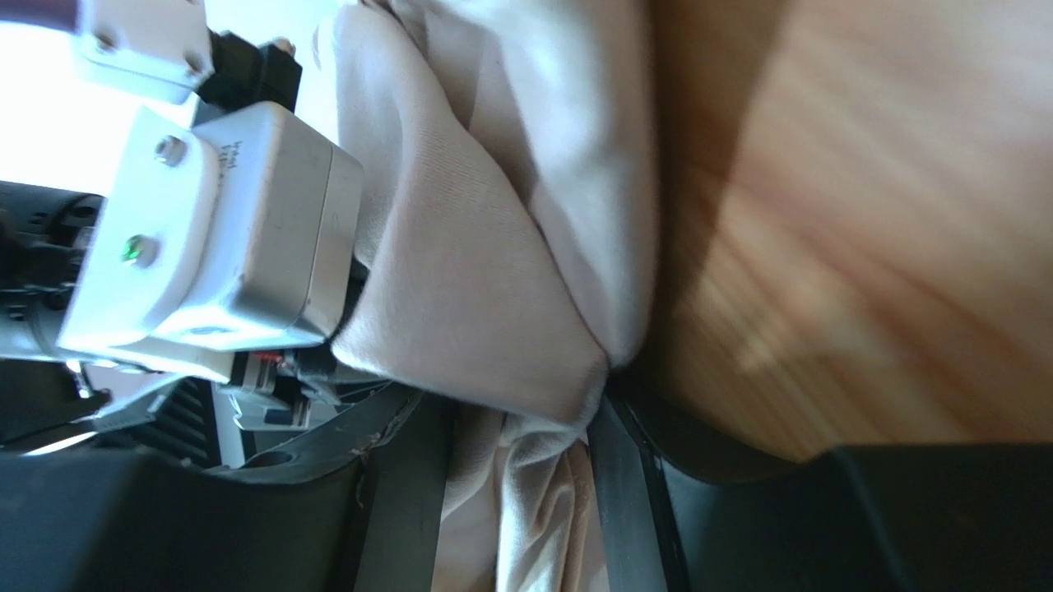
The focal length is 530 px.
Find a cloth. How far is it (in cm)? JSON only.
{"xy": [495, 87], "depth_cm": 11.8}
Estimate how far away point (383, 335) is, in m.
0.11
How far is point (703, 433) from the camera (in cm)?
8.5
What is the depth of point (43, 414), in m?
0.37
